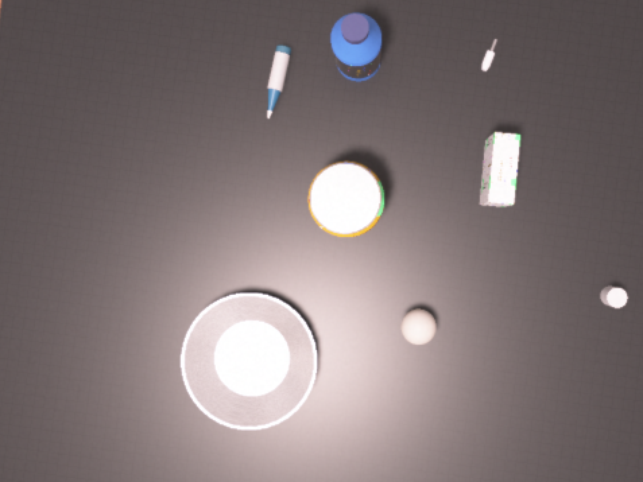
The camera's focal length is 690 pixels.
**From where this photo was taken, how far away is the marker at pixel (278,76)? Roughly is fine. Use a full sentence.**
Relative to the camera, the marker at pixel (278,76) sits at a depth of 853mm.

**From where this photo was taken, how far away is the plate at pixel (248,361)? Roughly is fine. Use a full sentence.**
Relative to the camera, the plate at pixel (248,361) sits at a depth of 874mm.

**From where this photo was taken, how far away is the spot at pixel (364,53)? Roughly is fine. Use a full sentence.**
Relative to the camera, the spot at pixel (364,53) sits at a depth of 761mm.

